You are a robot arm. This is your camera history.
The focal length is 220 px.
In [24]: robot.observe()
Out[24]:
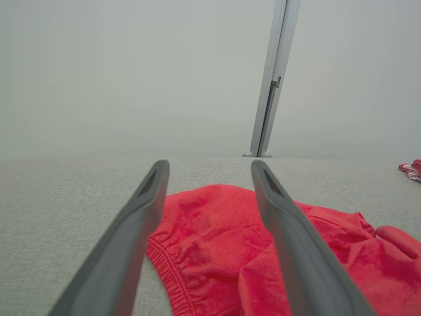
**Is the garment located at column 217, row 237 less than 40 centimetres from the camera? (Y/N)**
Y.

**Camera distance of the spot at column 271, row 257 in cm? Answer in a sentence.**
That's 17.8 centimetres.

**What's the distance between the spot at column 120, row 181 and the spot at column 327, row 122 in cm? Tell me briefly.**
Around 70.2 centimetres.

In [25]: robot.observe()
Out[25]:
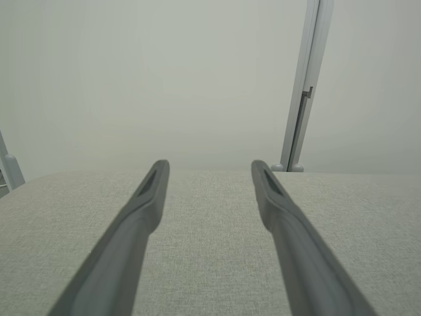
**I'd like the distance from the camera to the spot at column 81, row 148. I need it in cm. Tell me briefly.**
Approximately 76.6 centimetres.

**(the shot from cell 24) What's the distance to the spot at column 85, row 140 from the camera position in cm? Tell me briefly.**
Somewhere near 72.8 centimetres.

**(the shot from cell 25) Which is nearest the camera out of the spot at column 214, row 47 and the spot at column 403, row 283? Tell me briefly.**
Going with the spot at column 403, row 283.

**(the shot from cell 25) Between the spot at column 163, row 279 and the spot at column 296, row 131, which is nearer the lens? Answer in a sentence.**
The spot at column 163, row 279 is closer.

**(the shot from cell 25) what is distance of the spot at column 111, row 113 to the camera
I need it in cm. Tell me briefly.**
70.2 centimetres, roughly.

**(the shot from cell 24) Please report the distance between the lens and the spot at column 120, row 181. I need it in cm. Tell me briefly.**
About 35.6 centimetres from the camera.

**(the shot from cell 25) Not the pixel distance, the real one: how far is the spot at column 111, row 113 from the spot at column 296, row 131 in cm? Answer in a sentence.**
I'd say 61.5 centimetres.

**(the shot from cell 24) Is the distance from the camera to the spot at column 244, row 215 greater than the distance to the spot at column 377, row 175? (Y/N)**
N.

